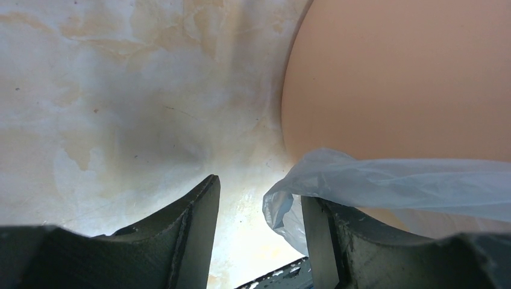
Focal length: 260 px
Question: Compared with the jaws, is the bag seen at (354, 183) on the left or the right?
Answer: right

